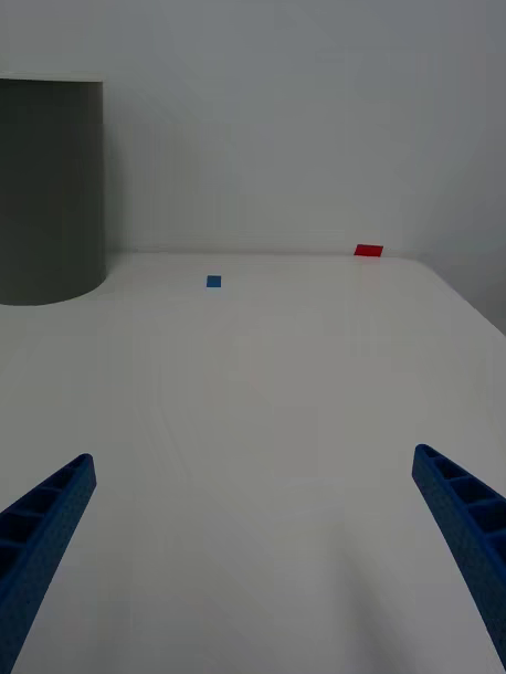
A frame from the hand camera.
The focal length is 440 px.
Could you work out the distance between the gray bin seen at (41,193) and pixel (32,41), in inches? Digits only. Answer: 9.3
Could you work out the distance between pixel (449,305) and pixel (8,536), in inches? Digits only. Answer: 20.7
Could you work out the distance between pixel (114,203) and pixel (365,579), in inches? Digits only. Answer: 23.0
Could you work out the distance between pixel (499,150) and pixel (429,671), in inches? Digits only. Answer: 24.3
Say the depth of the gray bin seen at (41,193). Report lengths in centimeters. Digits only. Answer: 45.1
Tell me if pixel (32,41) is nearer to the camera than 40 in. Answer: Yep.
